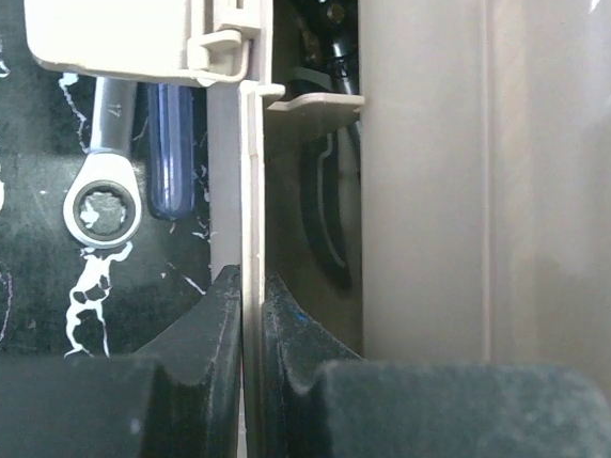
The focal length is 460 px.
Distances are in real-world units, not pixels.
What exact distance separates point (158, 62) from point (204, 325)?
6.7 centimetres

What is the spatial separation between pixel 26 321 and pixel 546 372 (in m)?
0.202

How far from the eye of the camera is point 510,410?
0.032 meters

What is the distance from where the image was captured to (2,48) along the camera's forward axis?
178 mm

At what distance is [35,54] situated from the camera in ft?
0.328

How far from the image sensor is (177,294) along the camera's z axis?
0.211 m

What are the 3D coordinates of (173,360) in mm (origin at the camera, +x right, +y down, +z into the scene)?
(-22, 21, 74)

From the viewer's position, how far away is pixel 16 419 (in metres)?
0.029

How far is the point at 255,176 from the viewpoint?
113 mm

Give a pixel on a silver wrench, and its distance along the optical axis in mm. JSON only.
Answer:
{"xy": [100, 203], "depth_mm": 195}

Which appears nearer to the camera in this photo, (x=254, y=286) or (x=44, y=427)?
(x=44, y=427)

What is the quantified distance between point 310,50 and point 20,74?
12.4cm

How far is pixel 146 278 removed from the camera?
0.205 metres

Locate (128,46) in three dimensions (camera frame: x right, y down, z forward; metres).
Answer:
(-0.044, -0.045, 0.110)

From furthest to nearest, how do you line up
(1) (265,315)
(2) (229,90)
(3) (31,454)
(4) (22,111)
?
(4) (22,111) > (2) (229,90) > (1) (265,315) > (3) (31,454)

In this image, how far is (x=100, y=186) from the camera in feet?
0.639

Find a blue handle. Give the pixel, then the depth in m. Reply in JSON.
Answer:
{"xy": [171, 149], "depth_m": 0.194}

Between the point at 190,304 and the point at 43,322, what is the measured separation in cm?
6.4

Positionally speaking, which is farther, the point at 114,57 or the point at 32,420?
the point at 114,57
